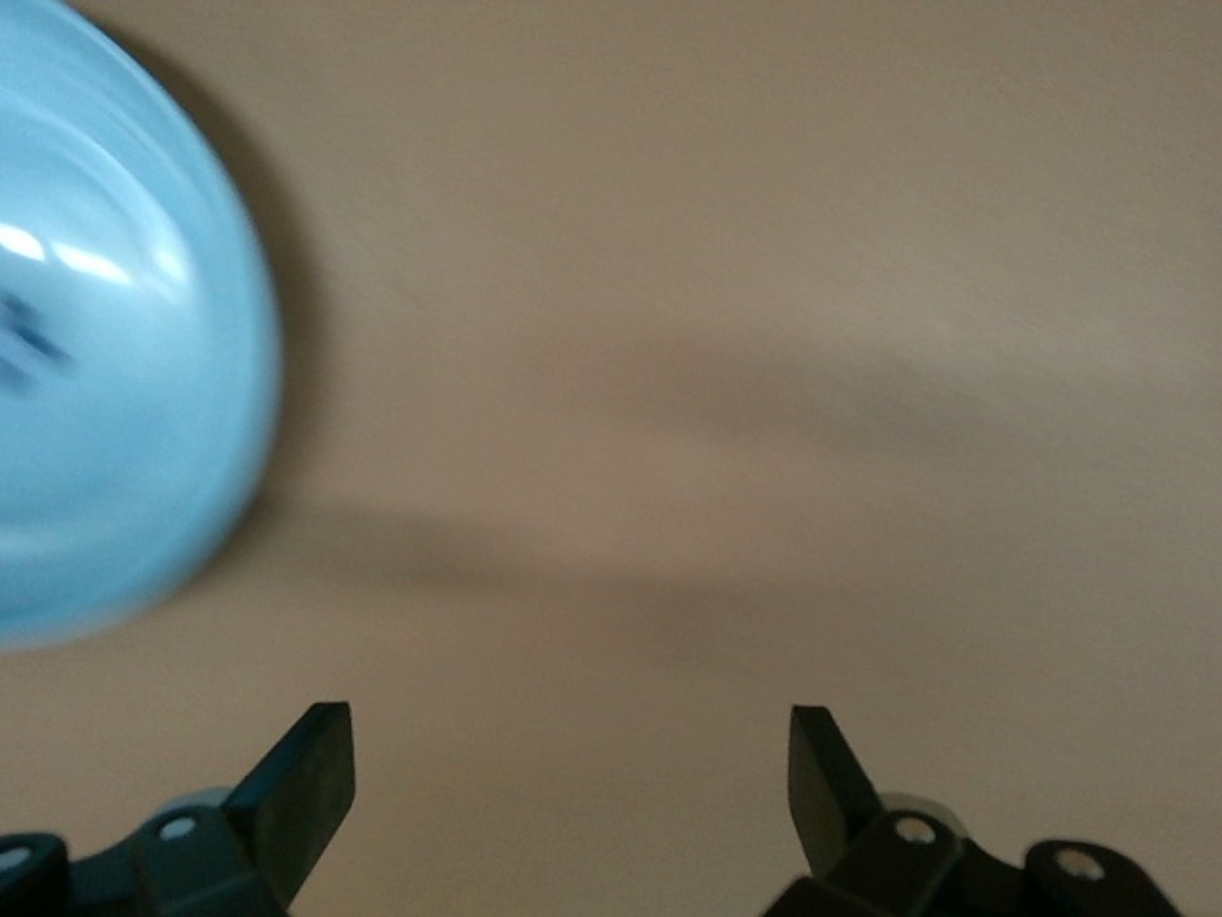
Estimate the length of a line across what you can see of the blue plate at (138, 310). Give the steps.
Real span: about 16.2 cm
Edges: (139, 67), (139, 608)
Span in pixels = 608 - 67 = 541 px
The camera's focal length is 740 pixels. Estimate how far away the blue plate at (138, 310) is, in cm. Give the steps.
Depth = focal length * real span / span in pixels = 740 * 16.2 / 541 = 22.2 cm
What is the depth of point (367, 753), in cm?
27.7
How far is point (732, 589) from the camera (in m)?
0.27
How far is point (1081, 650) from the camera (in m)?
0.29
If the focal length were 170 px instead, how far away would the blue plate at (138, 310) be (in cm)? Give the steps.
Depth = focal length * real span / span in pixels = 170 * 16.2 / 541 = 5.1 cm
